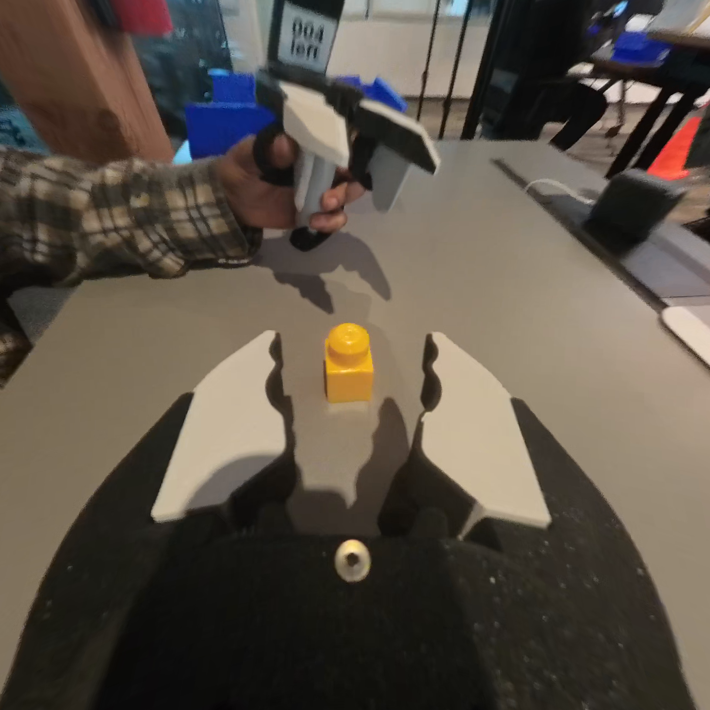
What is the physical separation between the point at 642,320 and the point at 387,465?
302mm

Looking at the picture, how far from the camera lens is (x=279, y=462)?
0.228 feet

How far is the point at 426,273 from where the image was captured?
33.3 cm

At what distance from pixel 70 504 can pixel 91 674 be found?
0.196 m

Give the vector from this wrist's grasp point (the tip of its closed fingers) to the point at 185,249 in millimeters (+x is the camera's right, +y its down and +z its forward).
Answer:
(-168, -95, 151)

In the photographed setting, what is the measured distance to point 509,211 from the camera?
1.439ft

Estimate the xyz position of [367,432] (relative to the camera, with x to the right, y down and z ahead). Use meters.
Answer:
(0.009, 0.055, 0.210)

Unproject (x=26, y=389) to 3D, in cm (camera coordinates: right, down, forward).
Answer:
(-24.4, 2.6, 22.1)

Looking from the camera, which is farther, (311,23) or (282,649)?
(311,23)

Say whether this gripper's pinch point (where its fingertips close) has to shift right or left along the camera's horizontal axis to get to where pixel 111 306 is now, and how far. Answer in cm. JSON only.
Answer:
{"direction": "left", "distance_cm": 23.0}

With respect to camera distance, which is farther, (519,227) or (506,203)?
(506,203)

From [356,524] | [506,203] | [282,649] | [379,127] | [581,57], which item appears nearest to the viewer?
[282,649]

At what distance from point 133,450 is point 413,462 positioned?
0.068m

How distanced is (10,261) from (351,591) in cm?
44.4

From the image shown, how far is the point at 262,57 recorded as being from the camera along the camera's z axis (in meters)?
3.368

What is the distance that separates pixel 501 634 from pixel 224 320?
0.924 feet

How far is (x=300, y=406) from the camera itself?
8.70 inches

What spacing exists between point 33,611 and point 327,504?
0.146 meters

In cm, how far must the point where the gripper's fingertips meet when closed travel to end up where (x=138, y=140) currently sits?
78.0

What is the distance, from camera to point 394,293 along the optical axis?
309 mm

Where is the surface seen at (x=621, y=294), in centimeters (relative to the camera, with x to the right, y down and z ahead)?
(28.7, -6.5, 32.0)

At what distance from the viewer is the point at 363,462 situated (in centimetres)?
19.6

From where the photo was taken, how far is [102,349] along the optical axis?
0.248 m

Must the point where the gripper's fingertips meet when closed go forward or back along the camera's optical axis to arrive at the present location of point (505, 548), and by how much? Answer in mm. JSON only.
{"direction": "back", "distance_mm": 89}

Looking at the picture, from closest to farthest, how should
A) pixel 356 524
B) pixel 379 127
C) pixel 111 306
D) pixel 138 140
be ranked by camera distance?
pixel 356 524 < pixel 379 127 < pixel 111 306 < pixel 138 140

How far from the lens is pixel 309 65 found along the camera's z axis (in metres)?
0.231

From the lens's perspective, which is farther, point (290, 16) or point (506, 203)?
point (506, 203)
